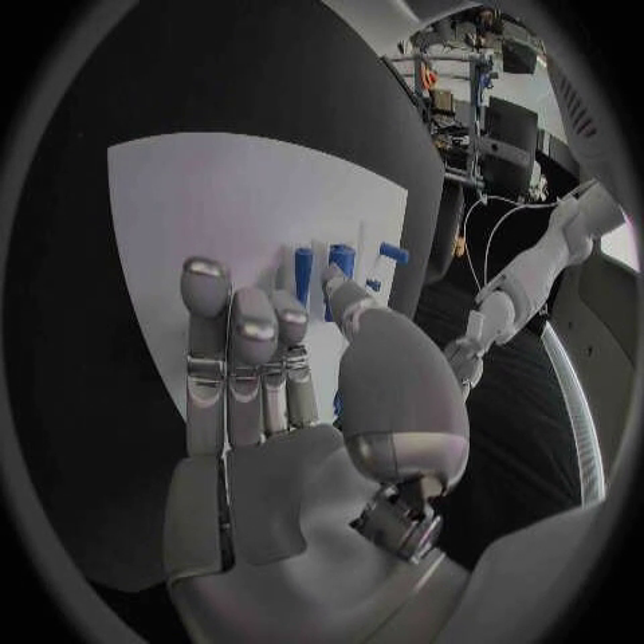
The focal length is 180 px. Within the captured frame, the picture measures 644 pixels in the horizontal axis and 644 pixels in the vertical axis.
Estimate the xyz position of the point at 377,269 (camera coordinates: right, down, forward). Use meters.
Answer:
(0.096, -0.066, 0.270)

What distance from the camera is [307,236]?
6.02 inches

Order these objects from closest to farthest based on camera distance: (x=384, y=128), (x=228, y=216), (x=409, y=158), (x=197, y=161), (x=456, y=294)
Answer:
(x=197, y=161)
(x=228, y=216)
(x=384, y=128)
(x=409, y=158)
(x=456, y=294)

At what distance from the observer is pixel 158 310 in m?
0.085

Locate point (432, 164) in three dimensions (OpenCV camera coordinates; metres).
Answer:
(0.304, -0.331, 0.347)

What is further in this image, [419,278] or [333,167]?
[419,278]

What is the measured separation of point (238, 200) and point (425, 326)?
5.852ft

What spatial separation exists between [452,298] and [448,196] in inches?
54.81

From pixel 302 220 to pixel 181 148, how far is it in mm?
101

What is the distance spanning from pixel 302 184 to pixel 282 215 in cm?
2.8

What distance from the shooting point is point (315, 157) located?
0.425 ft

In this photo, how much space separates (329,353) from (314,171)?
0.182 m

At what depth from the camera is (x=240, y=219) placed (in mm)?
107

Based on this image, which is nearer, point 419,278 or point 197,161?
point 197,161

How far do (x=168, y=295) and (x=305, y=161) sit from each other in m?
0.128

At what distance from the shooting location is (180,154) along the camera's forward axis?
65mm

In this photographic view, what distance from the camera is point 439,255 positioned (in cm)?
113.7

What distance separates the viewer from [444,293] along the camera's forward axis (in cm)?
203.8

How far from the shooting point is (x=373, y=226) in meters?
0.221

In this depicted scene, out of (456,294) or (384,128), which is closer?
(384,128)

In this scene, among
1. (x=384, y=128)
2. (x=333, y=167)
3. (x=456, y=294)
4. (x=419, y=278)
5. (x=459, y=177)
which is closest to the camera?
(x=333, y=167)

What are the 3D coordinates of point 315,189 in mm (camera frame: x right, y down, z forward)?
(-1, -92, 141)

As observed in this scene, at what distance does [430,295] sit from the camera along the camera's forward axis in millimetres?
1956
